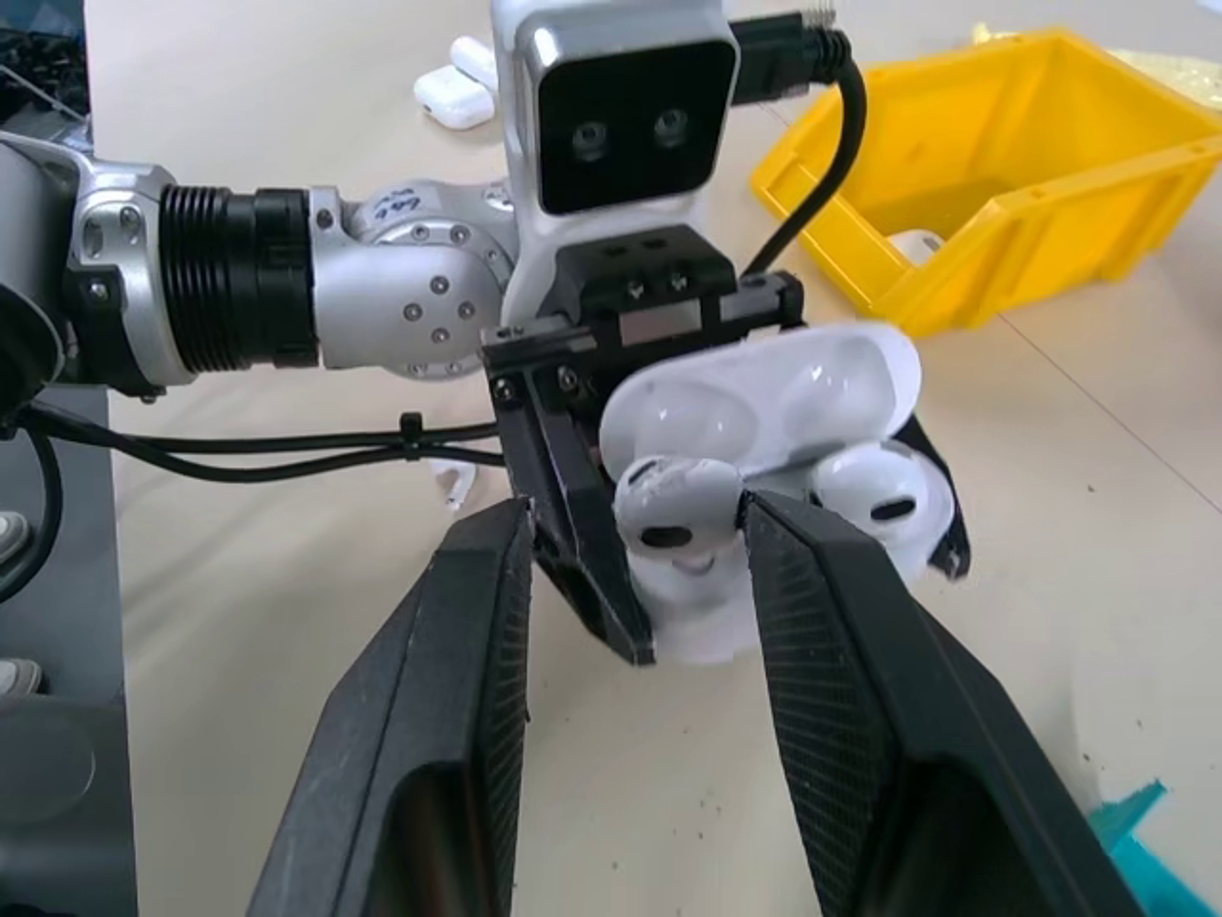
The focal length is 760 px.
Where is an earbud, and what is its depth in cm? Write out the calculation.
Pixel: (676, 505)
Endpoints: (673, 558), (680, 459)
Size in pixels = sqrt((680 - 673)^2 + (558 - 459)^2) = 99 px
Physical size ≈ 1.6 cm
Depth = focal length * physical size / size in pixels = 760 * 1.6 / 99 = 12.3 cm
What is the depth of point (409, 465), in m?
0.32
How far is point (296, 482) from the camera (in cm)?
31.6
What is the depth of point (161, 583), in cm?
29.0
